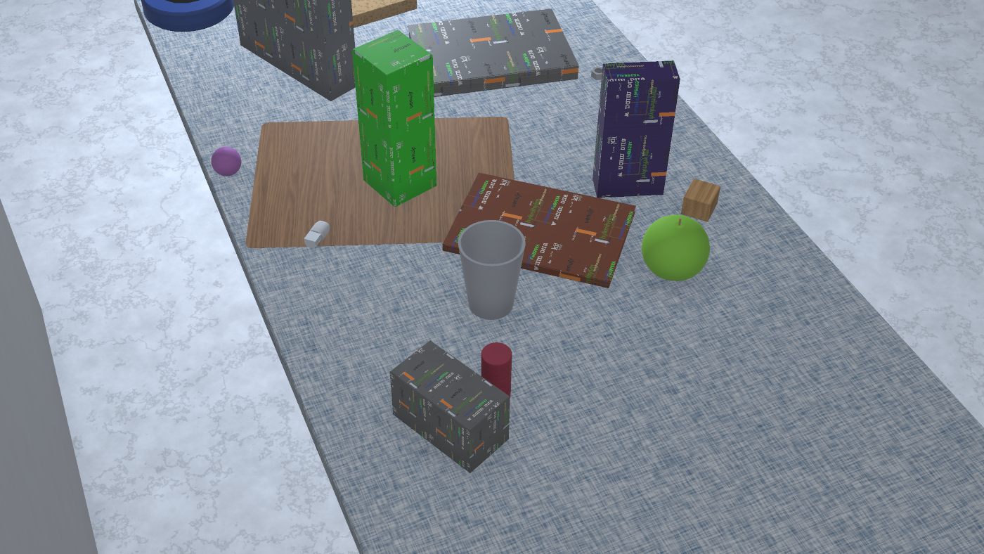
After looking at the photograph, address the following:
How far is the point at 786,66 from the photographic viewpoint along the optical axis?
9.488 feet

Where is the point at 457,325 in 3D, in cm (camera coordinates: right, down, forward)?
(-4.1, 5.8, 141.4)

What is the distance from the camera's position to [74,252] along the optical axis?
240.5 centimetres

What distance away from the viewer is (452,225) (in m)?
1.52

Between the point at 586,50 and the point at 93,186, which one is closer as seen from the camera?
the point at 586,50

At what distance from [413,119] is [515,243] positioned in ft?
0.73

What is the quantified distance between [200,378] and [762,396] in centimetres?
118.1

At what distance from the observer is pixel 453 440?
1247 mm

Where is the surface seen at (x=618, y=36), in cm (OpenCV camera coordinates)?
(19.7, -37.7, 185.6)

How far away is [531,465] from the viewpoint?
50.03 inches

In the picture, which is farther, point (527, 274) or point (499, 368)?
point (527, 274)

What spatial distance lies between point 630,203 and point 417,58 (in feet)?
1.15

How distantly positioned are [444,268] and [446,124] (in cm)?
29.4

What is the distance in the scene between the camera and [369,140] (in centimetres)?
153.2

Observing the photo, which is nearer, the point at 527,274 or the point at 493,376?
the point at 493,376

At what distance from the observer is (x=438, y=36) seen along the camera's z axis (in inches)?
71.13

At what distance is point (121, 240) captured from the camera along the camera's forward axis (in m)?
2.43
